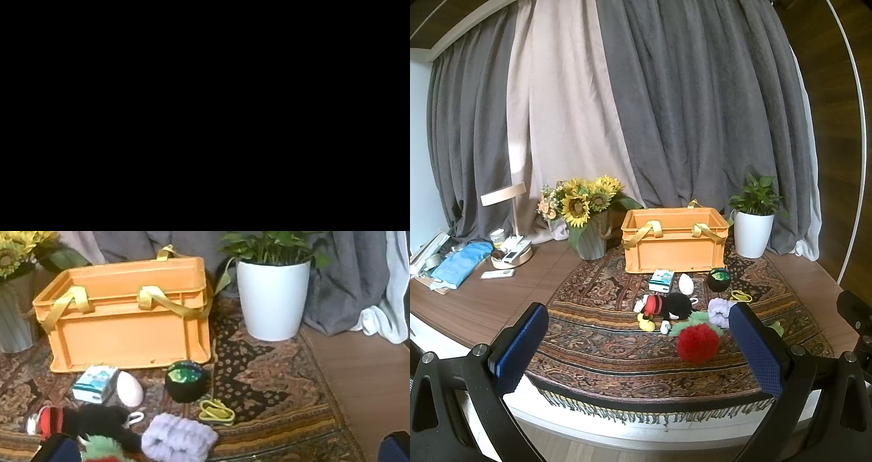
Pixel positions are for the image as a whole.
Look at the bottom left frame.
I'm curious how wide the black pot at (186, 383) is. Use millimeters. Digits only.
66
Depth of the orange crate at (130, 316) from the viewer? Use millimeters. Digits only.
570
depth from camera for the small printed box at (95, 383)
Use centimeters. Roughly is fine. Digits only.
53
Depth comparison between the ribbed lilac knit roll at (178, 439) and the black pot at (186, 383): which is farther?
black pot
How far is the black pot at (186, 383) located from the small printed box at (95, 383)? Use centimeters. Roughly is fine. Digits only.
15
